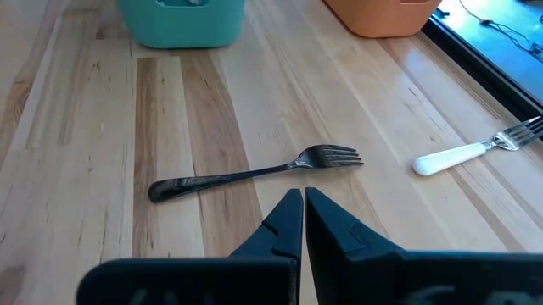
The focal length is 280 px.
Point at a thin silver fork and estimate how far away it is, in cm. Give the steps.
Location: (319, 157)
Edge pixels: (148, 190), (356, 151)
Span in pixels = sqrt((356 - 148)^2 + (190 - 151)^2) = 212 px
Real span: about 17.4 cm
Depth = focal length * real span / span in pixels = 280 * 17.4 / 212 = 23.0 cm
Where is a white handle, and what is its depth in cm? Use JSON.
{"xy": [428, 164], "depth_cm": 24.6}
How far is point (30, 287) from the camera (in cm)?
15.5
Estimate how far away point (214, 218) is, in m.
0.20
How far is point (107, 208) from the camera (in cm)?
18.9
